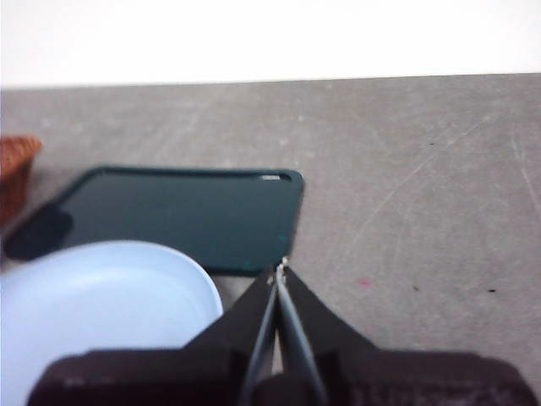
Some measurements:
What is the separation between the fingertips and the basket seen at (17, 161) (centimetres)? The gap is 36.8 centimetres.
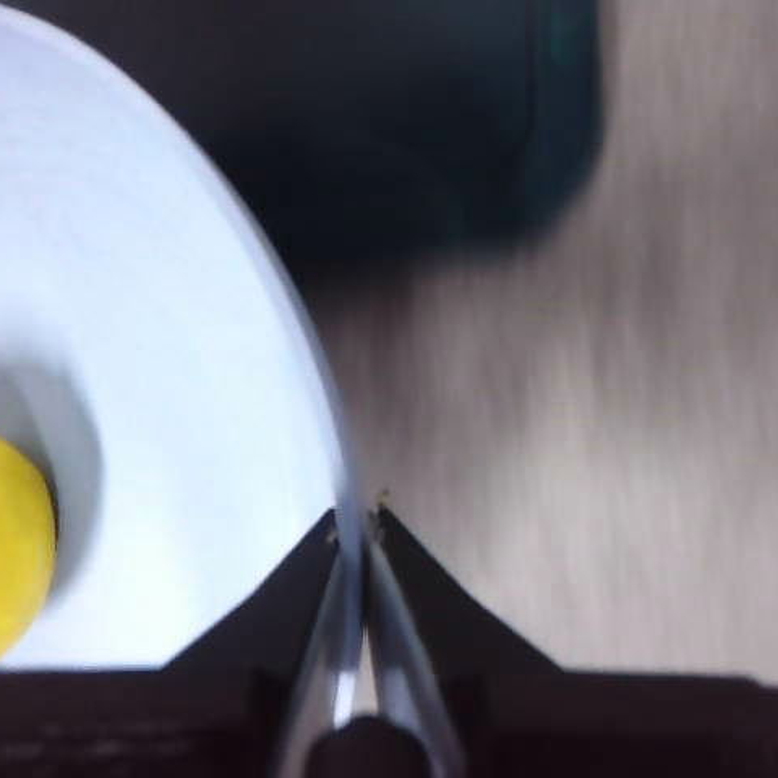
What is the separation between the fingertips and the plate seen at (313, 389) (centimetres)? The gap is 3.3 centimetres.
